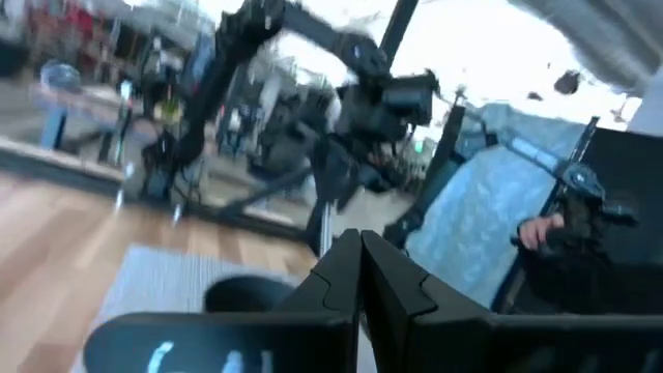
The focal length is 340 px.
Question: Along the viewing direction, how far away is the surface at x=63, y=214? Roughly is fine. Reply in plain English.
Answer: The surface at x=63, y=214 sits about 53 cm away.

Question: Depth estimate for the surface at x=96, y=99, please. Roughly is fine. Reply in plain English.
Answer: About 156 cm from the camera.

Question: What depth does the camera see the surface at x=181, y=151 at? Roughly is fine. Reply in plain English.
Answer: The surface at x=181, y=151 sits about 66 cm away.

Question: Tell me the depth offset from the surface at x=27, y=258 to the surface at x=295, y=254. Roughly is fine. Reply in plain English.
Answer: About 35 cm further away.

Question: How far does the surface at x=98, y=22 lie from the point of view of this shot? Roughly is fine. Reply in plain English.
Answer: 340 cm.

Question: Along the viewing direction, how far away is the surface at x=632, y=59? Roughly is fine. Reply in plain English.
Answer: Around 290 cm.

